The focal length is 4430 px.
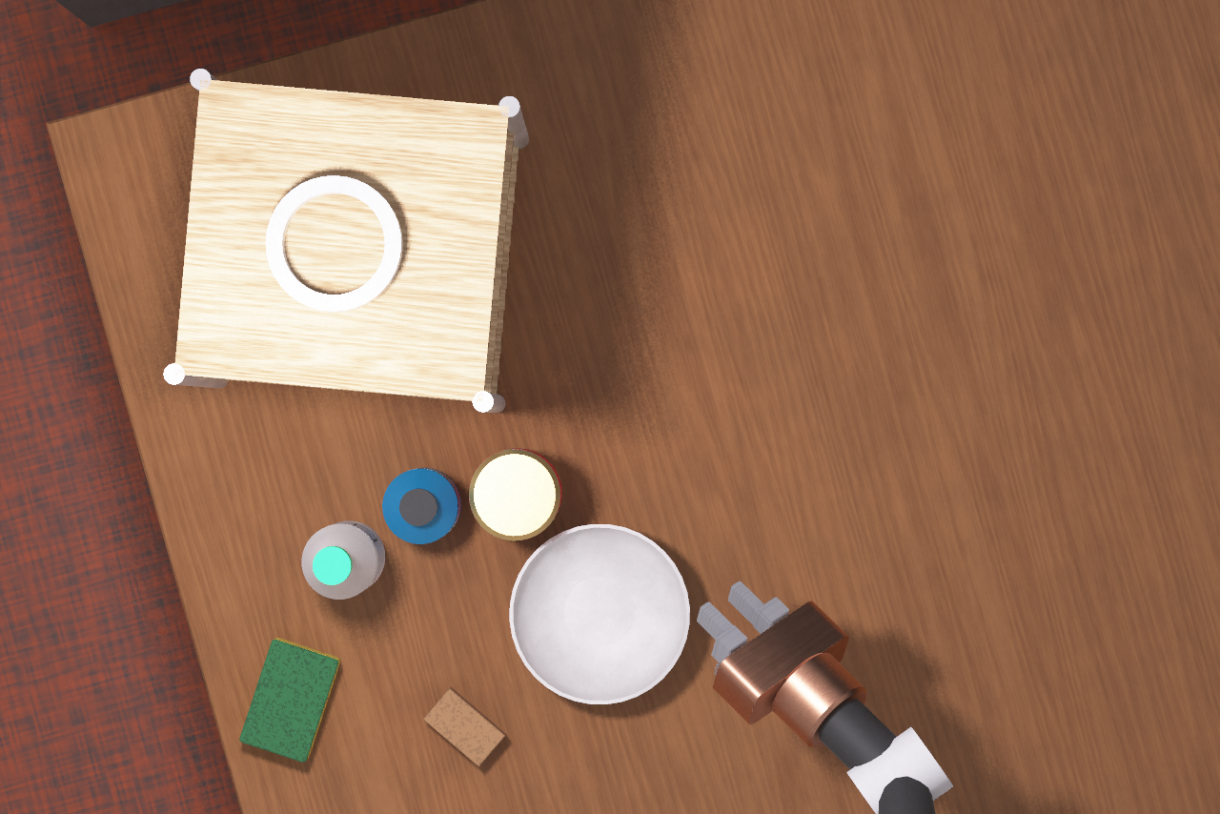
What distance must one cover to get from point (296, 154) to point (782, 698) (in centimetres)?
58.9

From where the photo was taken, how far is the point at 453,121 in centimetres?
329.6

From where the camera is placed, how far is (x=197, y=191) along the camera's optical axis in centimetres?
329.6

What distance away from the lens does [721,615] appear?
3531 mm

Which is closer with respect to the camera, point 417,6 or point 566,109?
point 566,109

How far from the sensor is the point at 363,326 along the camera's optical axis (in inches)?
129.73

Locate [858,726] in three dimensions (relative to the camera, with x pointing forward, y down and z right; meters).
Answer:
(3.469, 0.251, 0.195)

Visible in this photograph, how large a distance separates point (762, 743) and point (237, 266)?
67.4 cm

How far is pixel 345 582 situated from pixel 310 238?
0.335 meters

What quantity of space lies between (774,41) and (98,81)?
1004 millimetres

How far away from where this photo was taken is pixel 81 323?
14.567 feet

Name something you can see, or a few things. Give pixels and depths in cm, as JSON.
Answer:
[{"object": "sponge", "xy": [290, 700], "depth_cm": 363.8}]

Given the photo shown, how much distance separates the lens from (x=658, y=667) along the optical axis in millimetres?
3642

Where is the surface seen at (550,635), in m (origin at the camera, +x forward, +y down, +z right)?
(3.665, 0.189, -0.049)

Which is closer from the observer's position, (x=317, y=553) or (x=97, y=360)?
(x=317, y=553)

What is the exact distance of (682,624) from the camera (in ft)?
11.923

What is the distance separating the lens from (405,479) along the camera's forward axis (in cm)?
357.9

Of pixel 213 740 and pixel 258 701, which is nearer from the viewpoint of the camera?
pixel 258 701
